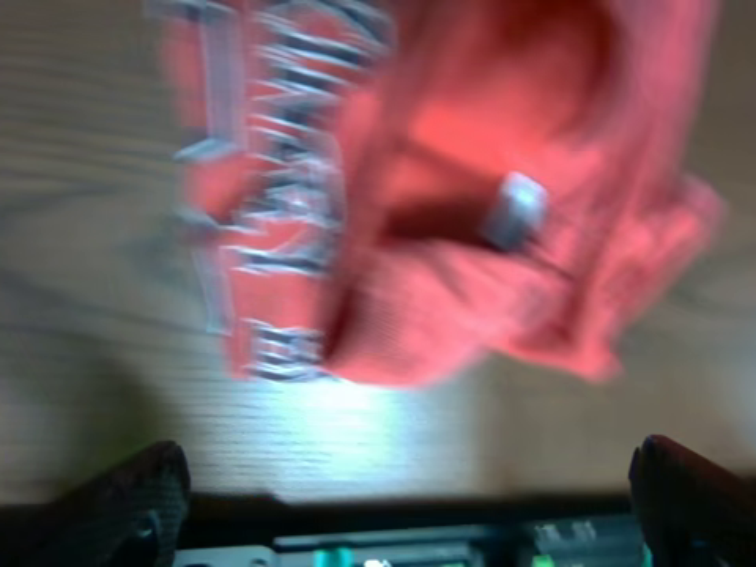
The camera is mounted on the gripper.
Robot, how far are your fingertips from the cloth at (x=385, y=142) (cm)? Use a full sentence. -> From the fingertips, the distance to the cloth at (x=385, y=142) comes to 14.3 cm.
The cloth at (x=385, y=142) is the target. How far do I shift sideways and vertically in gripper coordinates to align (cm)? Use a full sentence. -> It's 1.0 cm left and 3.3 cm up in the gripper's frame.
